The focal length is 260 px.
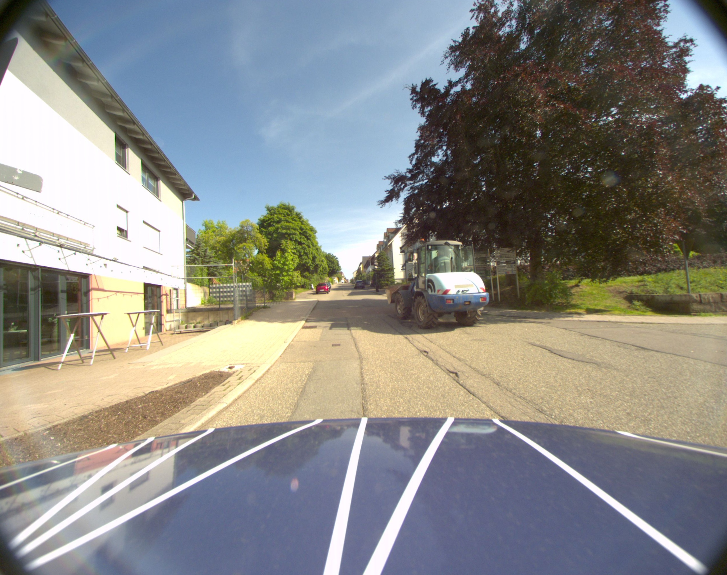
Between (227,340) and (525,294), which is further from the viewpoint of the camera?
(525,294)

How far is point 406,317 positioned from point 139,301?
11.5m

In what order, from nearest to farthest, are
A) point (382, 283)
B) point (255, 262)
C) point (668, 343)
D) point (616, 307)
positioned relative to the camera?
point (668, 343)
point (616, 307)
point (255, 262)
point (382, 283)

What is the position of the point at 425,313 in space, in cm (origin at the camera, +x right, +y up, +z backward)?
(182, -71, -774)

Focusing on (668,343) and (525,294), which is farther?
(525,294)

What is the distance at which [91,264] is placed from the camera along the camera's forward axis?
8419 mm

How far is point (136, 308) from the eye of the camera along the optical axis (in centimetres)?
1094

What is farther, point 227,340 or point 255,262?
point 255,262

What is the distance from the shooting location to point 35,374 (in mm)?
5848

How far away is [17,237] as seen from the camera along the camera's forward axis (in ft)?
20.0

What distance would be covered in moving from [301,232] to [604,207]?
2601 cm

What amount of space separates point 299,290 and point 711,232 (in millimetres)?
58987

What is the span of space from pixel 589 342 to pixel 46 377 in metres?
12.3

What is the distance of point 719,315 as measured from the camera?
8866 mm

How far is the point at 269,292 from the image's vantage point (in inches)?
873

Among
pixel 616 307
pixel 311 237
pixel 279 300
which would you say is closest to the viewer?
pixel 616 307

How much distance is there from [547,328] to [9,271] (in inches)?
566

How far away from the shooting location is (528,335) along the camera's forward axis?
23.3 feet

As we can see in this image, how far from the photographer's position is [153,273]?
11.7 m

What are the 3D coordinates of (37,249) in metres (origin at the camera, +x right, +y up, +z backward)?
(-8.46, 1.06, -6.60)

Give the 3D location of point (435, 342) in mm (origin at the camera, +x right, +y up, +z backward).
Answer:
(1879, -1376, -6778)

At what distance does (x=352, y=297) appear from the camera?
26405 mm

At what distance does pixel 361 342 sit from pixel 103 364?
673 cm
